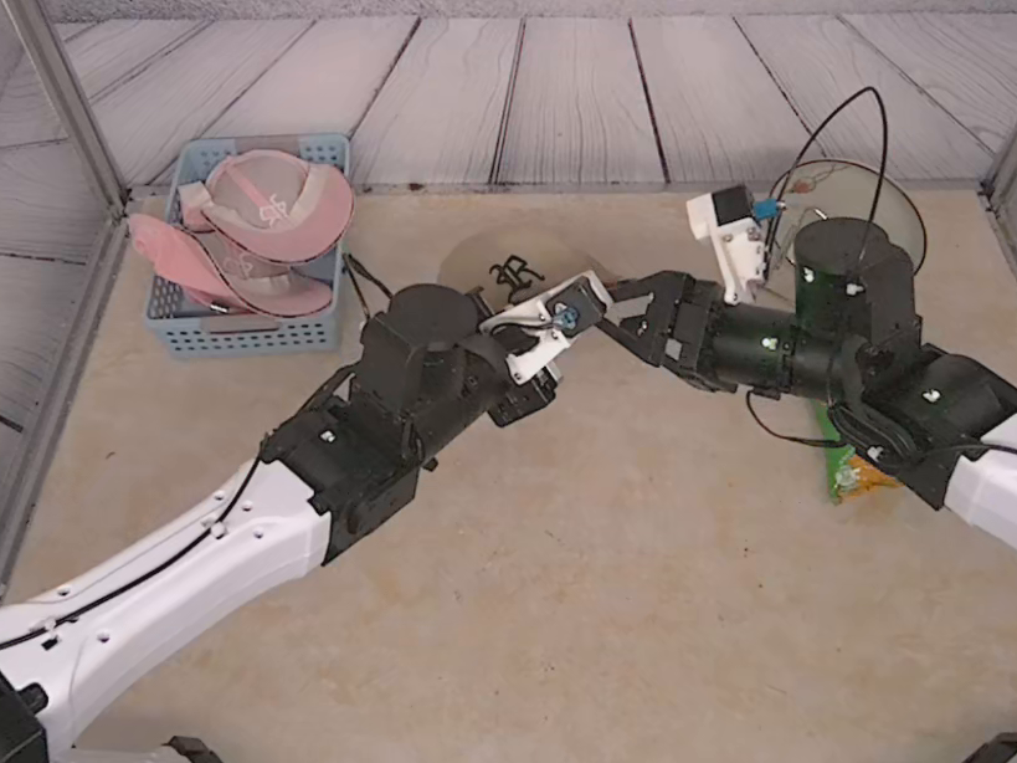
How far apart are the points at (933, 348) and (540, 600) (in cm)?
46.3
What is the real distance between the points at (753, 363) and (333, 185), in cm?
65.8
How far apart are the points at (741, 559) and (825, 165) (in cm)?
42.2
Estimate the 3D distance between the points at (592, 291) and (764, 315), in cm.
11.8
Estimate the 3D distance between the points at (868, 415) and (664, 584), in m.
0.40
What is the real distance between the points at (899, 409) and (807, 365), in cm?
7.5
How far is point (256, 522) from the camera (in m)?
0.52
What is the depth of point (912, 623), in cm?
87.1
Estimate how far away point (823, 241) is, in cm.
58.1
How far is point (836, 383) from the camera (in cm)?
58.0
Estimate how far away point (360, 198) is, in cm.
124.9
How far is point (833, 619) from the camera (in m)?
0.87
